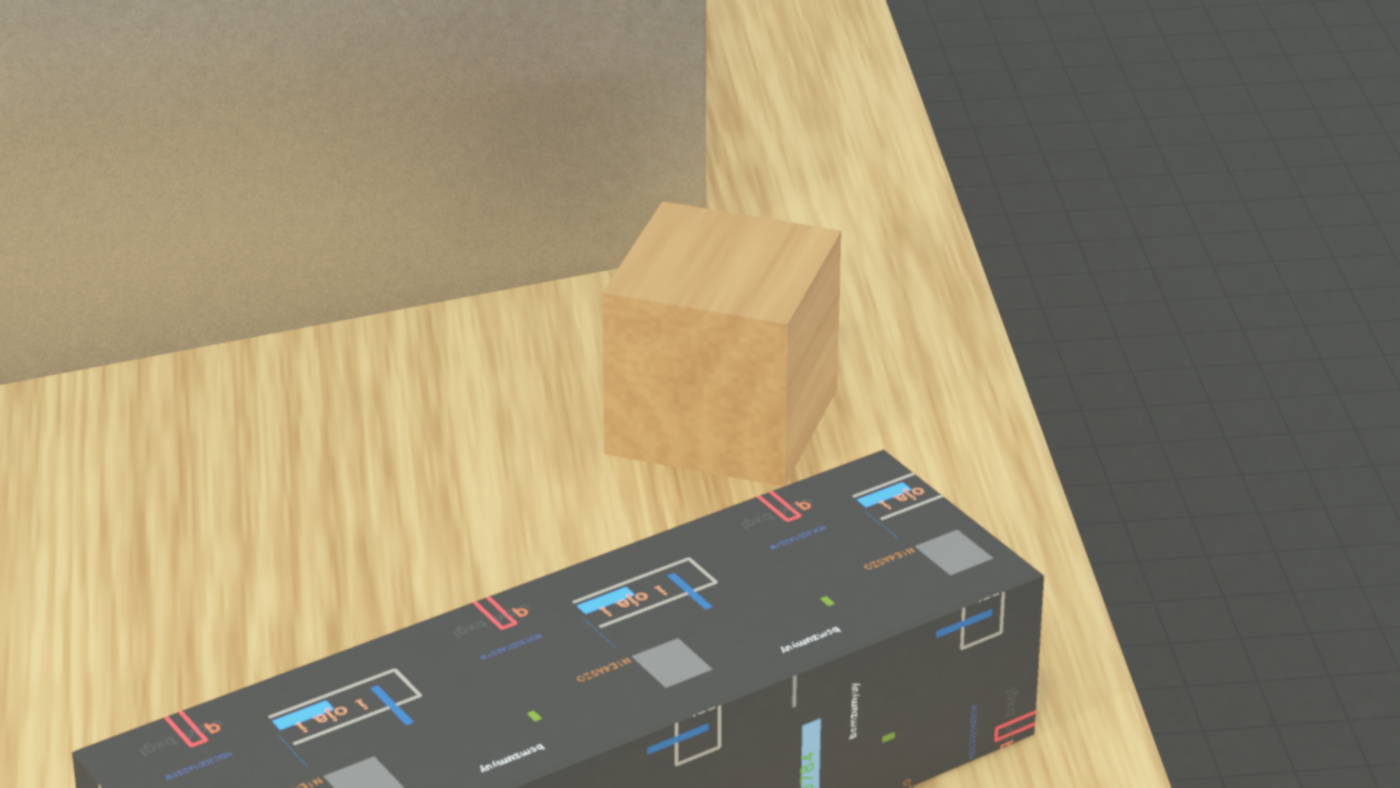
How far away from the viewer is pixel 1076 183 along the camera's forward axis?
8.488 ft

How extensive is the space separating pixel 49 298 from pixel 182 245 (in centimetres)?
3.1

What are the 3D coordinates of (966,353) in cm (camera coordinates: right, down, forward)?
(6.0, -0.9, 86.4)

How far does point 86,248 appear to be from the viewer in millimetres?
841

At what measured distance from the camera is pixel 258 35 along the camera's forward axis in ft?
2.721

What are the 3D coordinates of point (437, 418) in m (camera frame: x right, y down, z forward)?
(-0.058, 0.005, 0.840)

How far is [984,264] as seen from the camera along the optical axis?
8.190 ft

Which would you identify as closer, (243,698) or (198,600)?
(243,698)

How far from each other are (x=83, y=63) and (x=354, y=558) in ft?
0.402

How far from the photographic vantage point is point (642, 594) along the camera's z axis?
28.23 inches

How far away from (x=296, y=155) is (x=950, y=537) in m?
0.196

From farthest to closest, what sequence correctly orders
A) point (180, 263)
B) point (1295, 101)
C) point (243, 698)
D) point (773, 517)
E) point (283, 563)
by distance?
point (1295, 101), point (180, 263), point (283, 563), point (773, 517), point (243, 698)

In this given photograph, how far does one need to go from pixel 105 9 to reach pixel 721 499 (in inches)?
6.57

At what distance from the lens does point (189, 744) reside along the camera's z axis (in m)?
0.678

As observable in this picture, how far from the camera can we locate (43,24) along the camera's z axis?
810 mm

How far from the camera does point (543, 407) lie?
0.844 m

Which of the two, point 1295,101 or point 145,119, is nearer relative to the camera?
point 145,119

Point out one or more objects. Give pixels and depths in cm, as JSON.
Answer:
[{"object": "block", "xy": [721, 342], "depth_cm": 80.4}]
